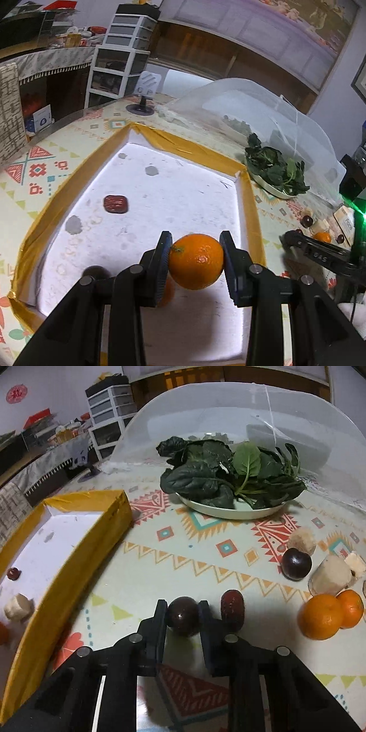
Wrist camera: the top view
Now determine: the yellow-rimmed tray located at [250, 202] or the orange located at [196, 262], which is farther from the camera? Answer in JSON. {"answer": "yellow-rimmed tray"}
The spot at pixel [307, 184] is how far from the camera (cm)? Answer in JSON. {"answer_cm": 46.3}
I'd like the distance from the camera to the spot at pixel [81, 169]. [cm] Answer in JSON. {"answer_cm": 17.9}
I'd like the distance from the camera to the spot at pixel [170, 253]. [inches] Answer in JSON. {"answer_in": 3.9}
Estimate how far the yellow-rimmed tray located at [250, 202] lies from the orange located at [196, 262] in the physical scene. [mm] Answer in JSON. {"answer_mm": 190}
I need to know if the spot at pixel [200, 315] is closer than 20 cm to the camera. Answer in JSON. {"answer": true}
